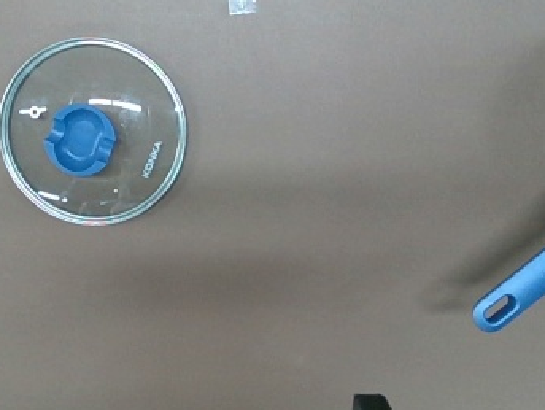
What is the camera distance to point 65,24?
523mm

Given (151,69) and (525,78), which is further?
(525,78)

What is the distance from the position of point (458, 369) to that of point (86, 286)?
37.1 cm

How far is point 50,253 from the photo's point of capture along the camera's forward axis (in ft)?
1.866

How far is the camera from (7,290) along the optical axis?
1.879ft

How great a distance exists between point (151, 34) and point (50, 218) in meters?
0.195

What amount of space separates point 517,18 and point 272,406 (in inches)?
16.91

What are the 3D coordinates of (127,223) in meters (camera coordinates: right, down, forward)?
(-0.136, 0.017, 0.569)

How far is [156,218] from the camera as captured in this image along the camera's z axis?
0.570m

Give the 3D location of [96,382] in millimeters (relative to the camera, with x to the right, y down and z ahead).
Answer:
(-174, 174, 602)

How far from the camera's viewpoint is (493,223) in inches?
23.62

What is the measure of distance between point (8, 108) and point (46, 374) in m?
0.262

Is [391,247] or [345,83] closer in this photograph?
[345,83]

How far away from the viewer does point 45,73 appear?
52.9 cm

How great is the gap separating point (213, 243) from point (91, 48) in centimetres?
21.1

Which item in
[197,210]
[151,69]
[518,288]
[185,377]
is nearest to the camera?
[518,288]

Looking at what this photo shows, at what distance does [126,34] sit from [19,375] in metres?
0.348

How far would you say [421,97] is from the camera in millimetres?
567

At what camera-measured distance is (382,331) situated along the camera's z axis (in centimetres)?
61.5

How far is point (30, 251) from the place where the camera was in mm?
567

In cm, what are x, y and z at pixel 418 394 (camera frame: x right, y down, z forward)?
(14.2, 18.7, 63.3)

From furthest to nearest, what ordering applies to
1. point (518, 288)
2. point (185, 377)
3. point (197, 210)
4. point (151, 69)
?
point (185, 377) → point (197, 210) → point (151, 69) → point (518, 288)

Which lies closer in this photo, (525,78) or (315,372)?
(525,78)
